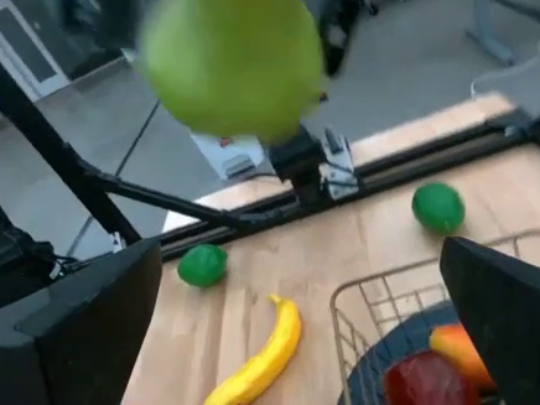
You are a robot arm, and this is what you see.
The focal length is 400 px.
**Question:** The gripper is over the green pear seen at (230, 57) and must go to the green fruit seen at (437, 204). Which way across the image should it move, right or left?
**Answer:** right

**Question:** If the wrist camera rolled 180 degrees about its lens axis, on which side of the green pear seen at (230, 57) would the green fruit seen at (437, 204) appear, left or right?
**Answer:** left

